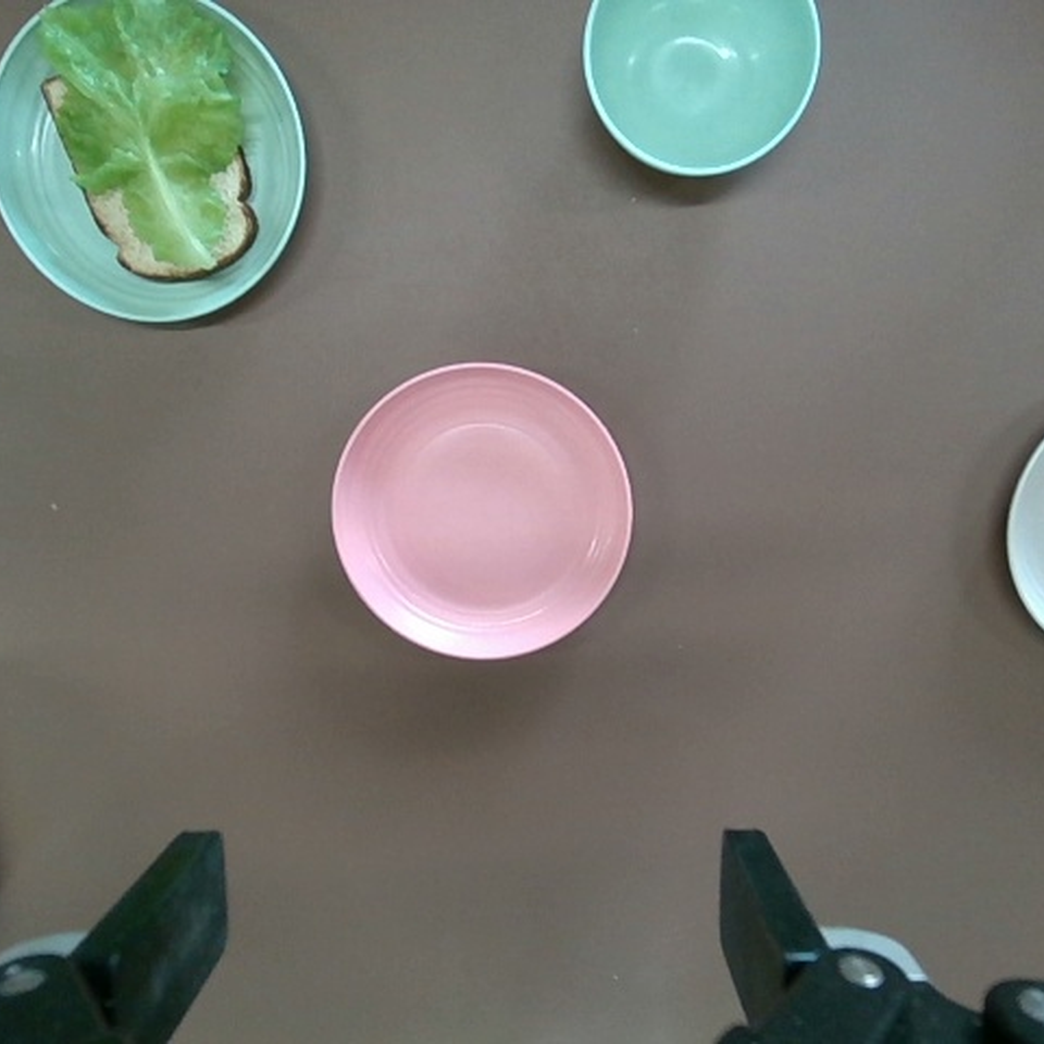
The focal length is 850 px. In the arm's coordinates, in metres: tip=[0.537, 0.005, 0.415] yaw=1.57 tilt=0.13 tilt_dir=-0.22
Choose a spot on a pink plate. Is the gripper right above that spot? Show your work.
Pink plate: at (479, 512)
Spot straight below the gripper: (530, 492)
Offset right in the image ≈ -0.035 m
Offset up in the image ≈ -0.013 m
Image right, in the arm's axes = (cos(yaw), sin(yaw)) = (cos(1.57), sin(1.57)) = (0.001, 1.000)
Image up, in the arm's axes = (-sin(yaw), cos(yaw)) = (-1.000, 0.001)
Move = offset right * image right + offset up * image up = -0.035 * (0.001, 1.000) + (-0.013) * (-1.000, 0.001) = (0.013, -0.035) m
Target = tip + move = (0.537, 0.005) + (0.013, -0.035) = (0.550, -0.030) m
Length of the move = sqrt(0.013^2 + (-0.035)^2) = 0.037 m
Lined up (within 0.02 m)? 0.037 >= 0.02, so no
